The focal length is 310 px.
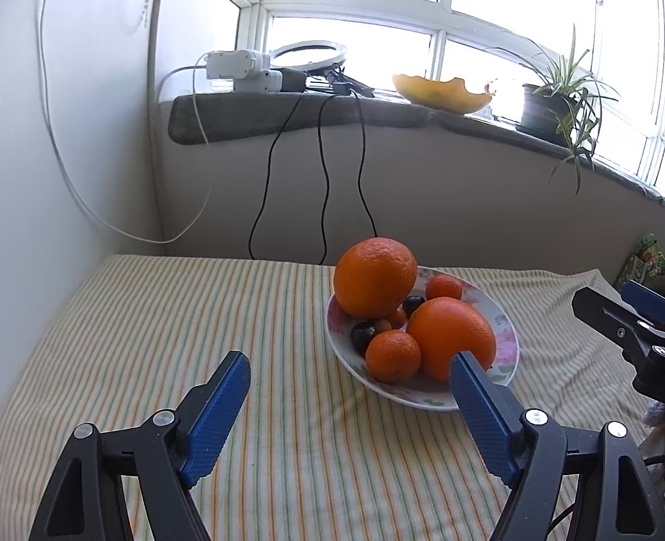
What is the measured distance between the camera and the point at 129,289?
305mm

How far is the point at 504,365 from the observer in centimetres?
22.3

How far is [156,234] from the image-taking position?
51.0cm

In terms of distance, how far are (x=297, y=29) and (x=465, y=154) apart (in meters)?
0.94

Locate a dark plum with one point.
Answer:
[364, 335]

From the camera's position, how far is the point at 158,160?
0.45m

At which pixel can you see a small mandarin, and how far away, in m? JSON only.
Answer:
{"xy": [392, 355], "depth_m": 0.200}

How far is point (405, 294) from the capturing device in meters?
0.25

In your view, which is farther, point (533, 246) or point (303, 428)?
point (533, 246)

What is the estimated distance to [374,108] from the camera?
1.381 feet

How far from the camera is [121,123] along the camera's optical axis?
0.34m

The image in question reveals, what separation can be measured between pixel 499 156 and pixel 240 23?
100.3 cm

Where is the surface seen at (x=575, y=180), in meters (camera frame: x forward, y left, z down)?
(0.475, -0.503, -0.191)

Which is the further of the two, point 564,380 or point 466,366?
point 564,380

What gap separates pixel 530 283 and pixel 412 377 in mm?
266

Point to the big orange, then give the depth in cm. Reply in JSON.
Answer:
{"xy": [375, 277], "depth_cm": 23.1}

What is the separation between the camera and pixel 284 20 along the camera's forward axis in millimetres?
893

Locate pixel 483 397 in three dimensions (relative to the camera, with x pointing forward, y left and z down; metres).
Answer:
(0.080, -0.045, 0.039)

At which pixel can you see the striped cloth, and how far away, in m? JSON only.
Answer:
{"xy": [165, 330], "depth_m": 0.262}

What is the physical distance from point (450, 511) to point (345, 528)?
0.229 ft

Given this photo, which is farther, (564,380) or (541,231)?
(541,231)
